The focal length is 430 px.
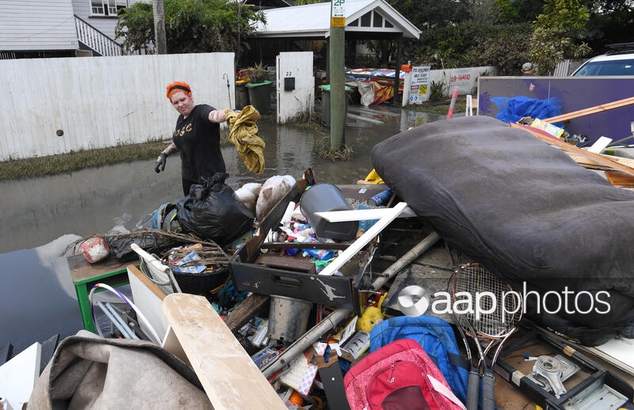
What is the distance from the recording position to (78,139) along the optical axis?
7.54 meters

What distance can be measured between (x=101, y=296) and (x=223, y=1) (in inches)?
438

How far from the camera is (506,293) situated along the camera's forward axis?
230cm

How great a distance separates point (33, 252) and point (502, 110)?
5893mm

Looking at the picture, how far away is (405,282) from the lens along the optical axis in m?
2.61

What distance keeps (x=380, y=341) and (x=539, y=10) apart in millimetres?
22067

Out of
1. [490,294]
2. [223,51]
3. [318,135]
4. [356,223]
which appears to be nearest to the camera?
[490,294]

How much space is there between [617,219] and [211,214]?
2334mm

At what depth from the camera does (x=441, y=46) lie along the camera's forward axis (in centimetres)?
1995

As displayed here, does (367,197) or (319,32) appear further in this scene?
(319,32)

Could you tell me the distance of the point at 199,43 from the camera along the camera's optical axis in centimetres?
1091

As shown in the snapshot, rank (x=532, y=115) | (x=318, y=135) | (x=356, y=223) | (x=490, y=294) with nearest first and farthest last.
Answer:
(x=490, y=294) → (x=356, y=223) → (x=532, y=115) → (x=318, y=135)

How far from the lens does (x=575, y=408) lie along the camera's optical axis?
1866mm

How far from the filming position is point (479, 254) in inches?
91.0

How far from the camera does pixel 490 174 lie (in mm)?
2484

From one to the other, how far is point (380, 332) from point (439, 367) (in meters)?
0.33

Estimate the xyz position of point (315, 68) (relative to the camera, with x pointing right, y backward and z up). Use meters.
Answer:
(-0.08, -16.48, 5.23)

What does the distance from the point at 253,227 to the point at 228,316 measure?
93cm

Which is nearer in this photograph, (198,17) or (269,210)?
(269,210)

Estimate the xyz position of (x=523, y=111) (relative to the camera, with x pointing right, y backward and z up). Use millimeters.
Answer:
(2733, -5707, 1243)

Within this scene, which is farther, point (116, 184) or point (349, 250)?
point (116, 184)

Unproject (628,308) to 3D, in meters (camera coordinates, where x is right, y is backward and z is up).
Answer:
(1.46, -2.02, -0.48)

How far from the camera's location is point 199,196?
3.04m
